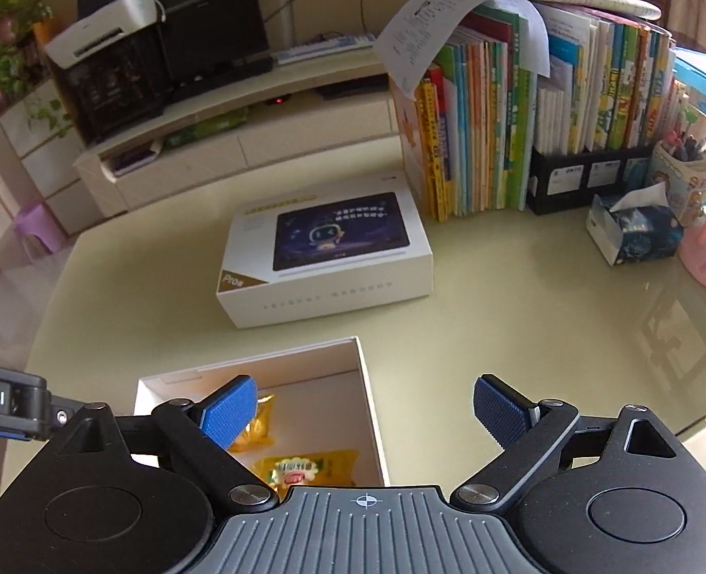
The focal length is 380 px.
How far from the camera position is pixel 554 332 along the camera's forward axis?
0.394m

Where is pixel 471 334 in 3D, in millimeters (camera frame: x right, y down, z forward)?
(132, 53, 414)

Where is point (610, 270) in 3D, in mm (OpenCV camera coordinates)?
(343, -24, 433)

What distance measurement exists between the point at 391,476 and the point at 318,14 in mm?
1643

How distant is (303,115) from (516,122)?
1.011m

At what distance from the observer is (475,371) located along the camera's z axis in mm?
384

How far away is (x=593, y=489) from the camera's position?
0.051 metres

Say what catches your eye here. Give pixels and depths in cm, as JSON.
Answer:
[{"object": "tissue box", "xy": [633, 234], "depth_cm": 39.0}, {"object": "low TV cabinet", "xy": [247, 136], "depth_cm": 127.9}]

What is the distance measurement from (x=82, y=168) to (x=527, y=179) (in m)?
1.528

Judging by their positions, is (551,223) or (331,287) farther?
(551,223)

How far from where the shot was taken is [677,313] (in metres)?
0.366

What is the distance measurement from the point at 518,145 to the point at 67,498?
0.538m

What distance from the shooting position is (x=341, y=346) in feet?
1.194

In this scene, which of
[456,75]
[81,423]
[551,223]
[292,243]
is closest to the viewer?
[81,423]

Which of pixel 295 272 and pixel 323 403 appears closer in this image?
pixel 323 403

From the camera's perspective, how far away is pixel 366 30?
54.23 inches

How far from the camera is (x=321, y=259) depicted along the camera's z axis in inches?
17.03

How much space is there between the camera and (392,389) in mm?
389
